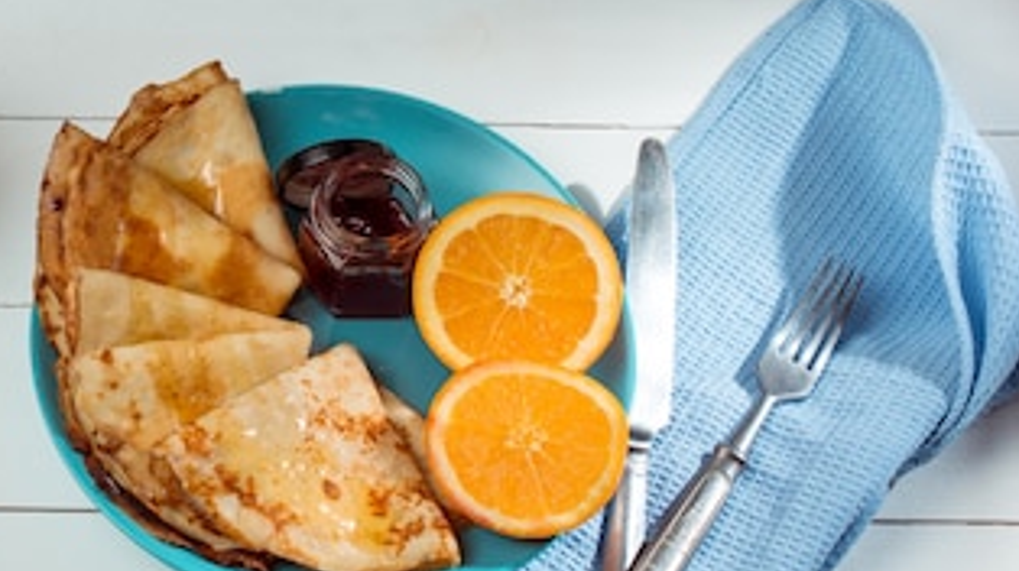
Question: What's the camera's distance to the orange slice at pixel (x=517, y=283)?
Answer: Approx. 4.1 feet

Question: how far is it the folded crepe at pixel (x=316, y=475) to the blue ceramic plate at pixel (x=381, y=342)
Answer: Approx. 0.3 feet

Question: Camera-to-folded crepe at pixel (x=316, y=475) range?
Answer: Approx. 4.0 feet

Question: Between the spot at (x=34, y=76) and the silver knife at pixel (x=647, y=420), how far is it?
Answer: Approx. 0.9 feet

Question: Please report the distance between the lens and the silver fork.
Answer: Approx. 4.2 feet

Question: distance camera the blue ceramic plate
Answer: Approx. 4.3 feet

Question: how far between the orange slice at pixel (x=517, y=283) and the silver fork at pixel (x=725, y=462)
Answer: Approx. 0.3 feet

